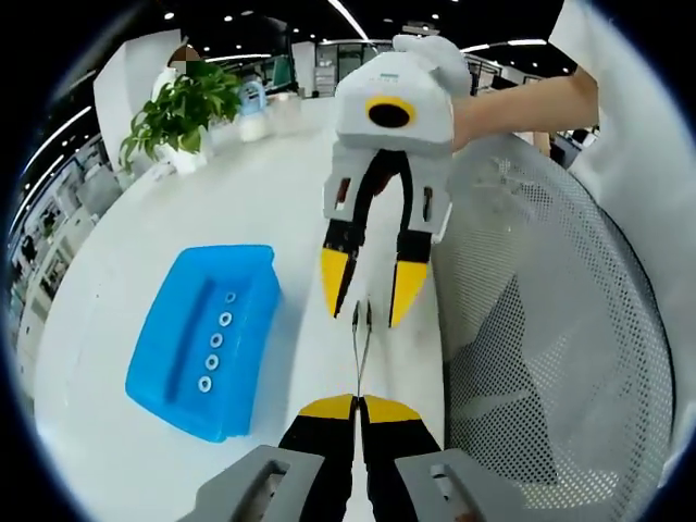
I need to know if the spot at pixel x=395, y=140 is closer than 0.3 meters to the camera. Yes.
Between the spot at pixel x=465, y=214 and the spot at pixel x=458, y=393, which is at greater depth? The spot at pixel x=465, y=214 is further.
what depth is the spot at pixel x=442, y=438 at The spot at pixel x=442, y=438 sits about 0.143 meters away.
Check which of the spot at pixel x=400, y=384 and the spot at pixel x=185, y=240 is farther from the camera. The spot at pixel x=185, y=240 is farther.
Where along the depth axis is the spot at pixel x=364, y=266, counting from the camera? I'd say 0.250 meters.
